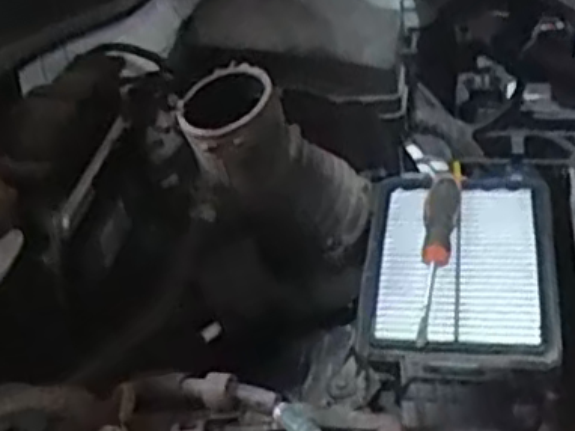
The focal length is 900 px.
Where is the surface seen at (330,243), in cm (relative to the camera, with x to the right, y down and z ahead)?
(3.9, 2.5, 81.0)

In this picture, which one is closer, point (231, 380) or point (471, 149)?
point (231, 380)

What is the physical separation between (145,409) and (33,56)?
0.425 m

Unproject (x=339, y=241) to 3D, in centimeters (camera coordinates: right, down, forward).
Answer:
(4.7, 2.4, 81.2)

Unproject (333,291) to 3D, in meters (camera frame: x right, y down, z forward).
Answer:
(0.043, 0.071, 0.836)

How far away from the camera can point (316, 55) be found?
874 mm

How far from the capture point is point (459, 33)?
1165mm

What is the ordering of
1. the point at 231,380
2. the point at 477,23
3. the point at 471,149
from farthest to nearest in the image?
the point at 477,23, the point at 471,149, the point at 231,380

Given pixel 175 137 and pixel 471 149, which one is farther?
pixel 471 149

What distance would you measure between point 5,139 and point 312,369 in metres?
0.339

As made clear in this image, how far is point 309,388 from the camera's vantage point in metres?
0.781

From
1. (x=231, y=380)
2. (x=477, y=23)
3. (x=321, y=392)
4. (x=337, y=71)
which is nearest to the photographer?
(x=231, y=380)

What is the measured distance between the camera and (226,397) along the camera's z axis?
551 mm

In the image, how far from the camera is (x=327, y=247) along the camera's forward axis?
811 mm

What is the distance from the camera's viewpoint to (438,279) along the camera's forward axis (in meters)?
0.797

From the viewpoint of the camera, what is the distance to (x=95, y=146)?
84.3cm

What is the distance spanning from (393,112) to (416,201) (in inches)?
3.62

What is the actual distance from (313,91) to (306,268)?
0.176 m

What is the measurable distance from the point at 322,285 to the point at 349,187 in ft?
0.311

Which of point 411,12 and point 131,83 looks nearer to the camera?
point 131,83

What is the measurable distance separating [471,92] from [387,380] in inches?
15.95

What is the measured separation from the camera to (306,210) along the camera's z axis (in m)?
0.780

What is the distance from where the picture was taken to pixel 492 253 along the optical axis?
824 millimetres
